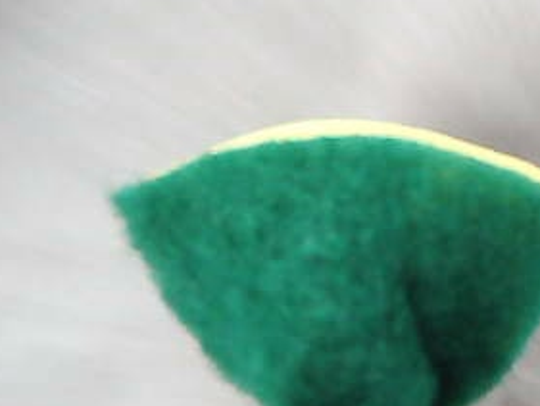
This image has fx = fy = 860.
Where in the image do you see a sponge, and how far from the camera (in cm)?
Answer:
(x=356, y=272), 10.4 centimetres
What's the camera's distance to the point at (x=446, y=16)? (Unit: cm) Number only.
Answer:
20.1
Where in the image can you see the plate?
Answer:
Not in frame.
